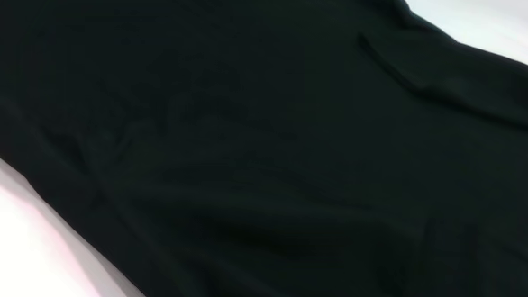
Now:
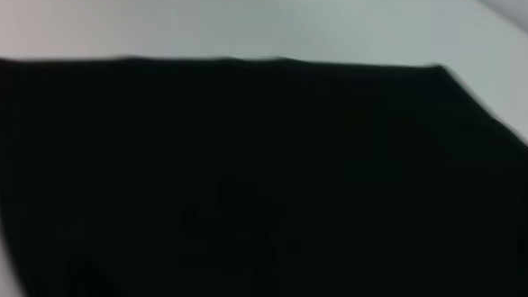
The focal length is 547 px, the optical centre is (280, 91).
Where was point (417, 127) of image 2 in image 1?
out of view
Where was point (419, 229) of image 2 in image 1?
[262, 32]
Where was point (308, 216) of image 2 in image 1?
[163, 30]
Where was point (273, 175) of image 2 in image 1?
[128, 9]
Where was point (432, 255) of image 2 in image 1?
[273, 45]
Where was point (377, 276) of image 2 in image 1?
[227, 59]
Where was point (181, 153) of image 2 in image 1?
[36, 0]
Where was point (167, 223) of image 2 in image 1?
[31, 41]
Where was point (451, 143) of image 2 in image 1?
out of view
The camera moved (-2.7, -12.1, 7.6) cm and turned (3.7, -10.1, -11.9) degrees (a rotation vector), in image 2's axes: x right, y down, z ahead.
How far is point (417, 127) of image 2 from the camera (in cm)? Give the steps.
Match in image 1: out of view, so can't triangulate
Depth ≈ 55.2 cm
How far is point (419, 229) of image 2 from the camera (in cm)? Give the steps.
Match in image 1: (262, 32)
Lens distortion: small
Without the rotation = (262, 32) rotated by (-3.7, 10.1, 11.9) degrees = (367, 75)
Shift in y = 75 - 229 = -154 px
Pixels from centre = 75 - 91 = -16 px
Depth = (focal length * move down - pixels from centre * move ahead) / shift = (547 * (-12.1) - (-16) * 7.6) / (-154) = (-6618.7 - (-121.6)) / (-154) = -6497.1 / (-154) = 42.2 cm
